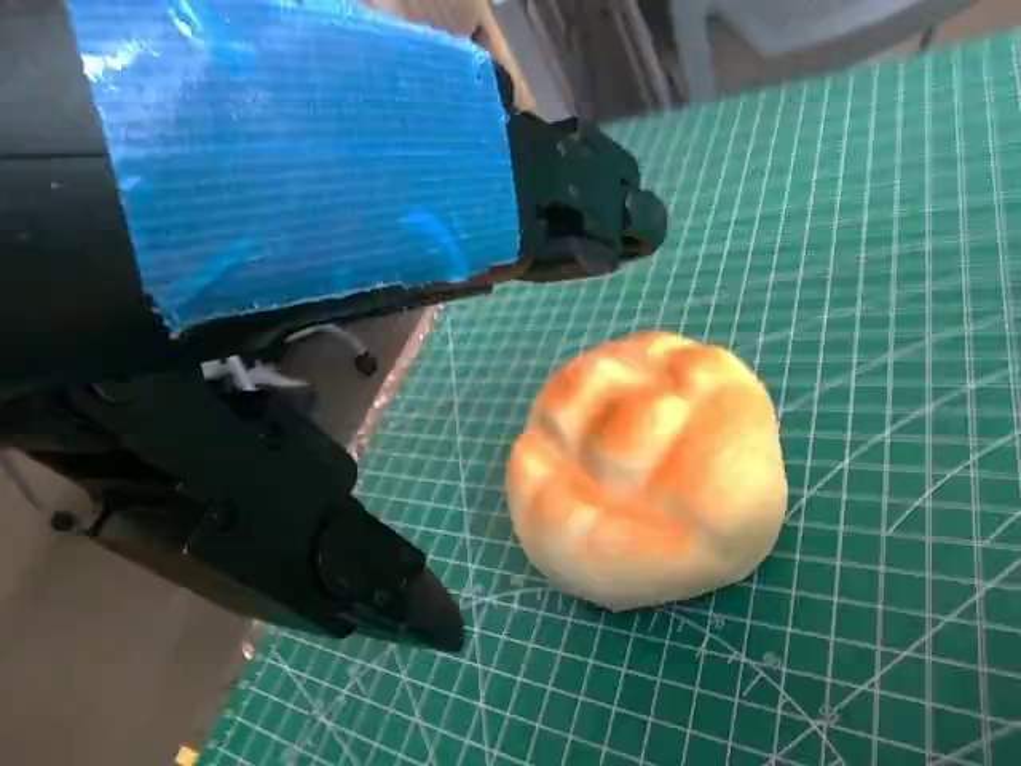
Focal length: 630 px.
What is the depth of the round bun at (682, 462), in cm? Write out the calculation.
Real span ~ 7.2 cm
Endpoints: (505, 492), (781, 447)
Span in pixels = sqrt((781 - 505)**2 + (492 - 447)**2) = 280 px
Distance from the camera = focal length * real span / span in pixels = 630 * 7.2 / 280 = 16.2 cm
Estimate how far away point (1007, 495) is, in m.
0.15
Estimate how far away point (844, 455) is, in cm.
17.2
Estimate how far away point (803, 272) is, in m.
0.22
